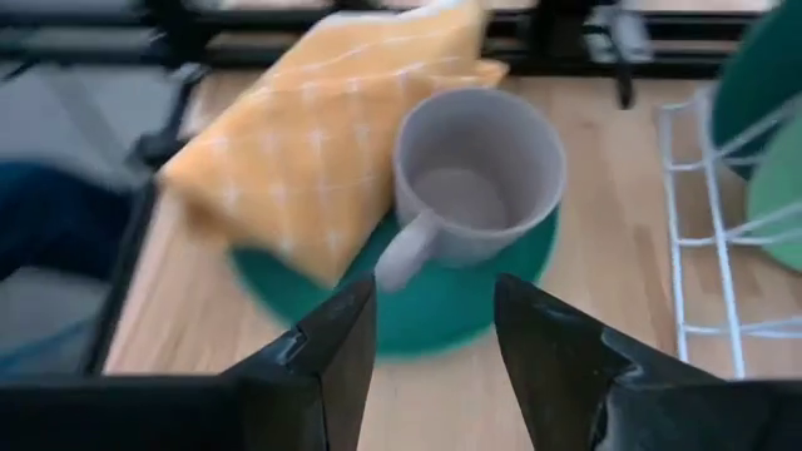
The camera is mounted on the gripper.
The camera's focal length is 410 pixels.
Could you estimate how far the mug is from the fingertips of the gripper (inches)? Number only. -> 9.0
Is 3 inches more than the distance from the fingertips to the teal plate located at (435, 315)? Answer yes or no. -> No.
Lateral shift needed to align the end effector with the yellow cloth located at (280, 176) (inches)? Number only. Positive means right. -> -3.5
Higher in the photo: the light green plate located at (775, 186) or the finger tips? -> The light green plate located at (775, 186).
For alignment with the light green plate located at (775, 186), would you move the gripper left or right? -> right
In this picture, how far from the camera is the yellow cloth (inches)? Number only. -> 10.4
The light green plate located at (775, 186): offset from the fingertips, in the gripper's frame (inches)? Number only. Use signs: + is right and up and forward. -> [10.6, -1.0, 7.6]
